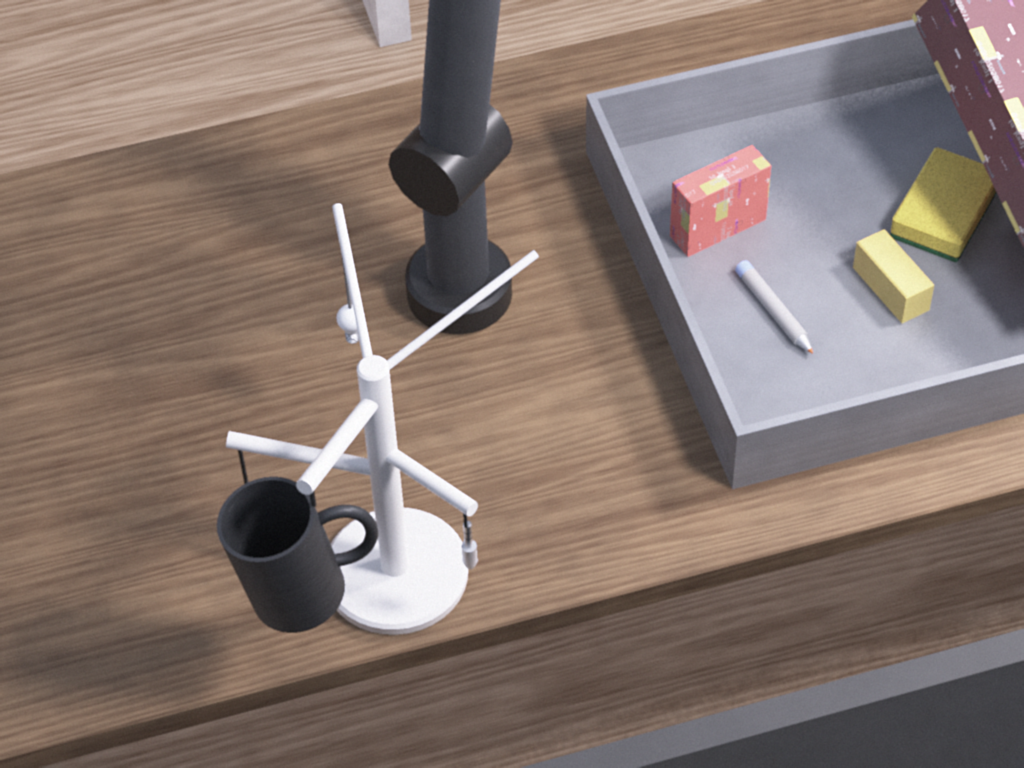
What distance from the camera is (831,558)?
2730mm

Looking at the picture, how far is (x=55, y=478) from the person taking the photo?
1.947m

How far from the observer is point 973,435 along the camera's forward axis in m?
1.953

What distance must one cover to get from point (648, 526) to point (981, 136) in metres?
0.432

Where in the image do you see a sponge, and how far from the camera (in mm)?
(944, 205), 2070 mm

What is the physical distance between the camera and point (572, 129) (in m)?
2.178

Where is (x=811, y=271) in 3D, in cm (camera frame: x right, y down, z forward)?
(26.5, -10.0, 206.2)

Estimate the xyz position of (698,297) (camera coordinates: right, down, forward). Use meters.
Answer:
(0.164, -0.076, 2.047)

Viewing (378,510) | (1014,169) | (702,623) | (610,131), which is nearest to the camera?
(378,510)

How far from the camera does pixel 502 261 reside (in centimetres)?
203.5

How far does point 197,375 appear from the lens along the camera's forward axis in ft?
6.595

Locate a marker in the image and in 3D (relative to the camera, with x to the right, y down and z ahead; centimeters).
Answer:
(773, 305), at (22.7, -6.8, 202.2)

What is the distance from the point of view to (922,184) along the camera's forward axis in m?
2.086

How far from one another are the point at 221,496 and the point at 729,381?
0.441 meters

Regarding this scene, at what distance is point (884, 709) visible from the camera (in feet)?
4.514

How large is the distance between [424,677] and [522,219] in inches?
28.66

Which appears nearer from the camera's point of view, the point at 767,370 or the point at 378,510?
the point at 378,510

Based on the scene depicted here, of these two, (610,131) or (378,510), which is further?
(610,131)

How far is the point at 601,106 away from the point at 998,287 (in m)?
0.389
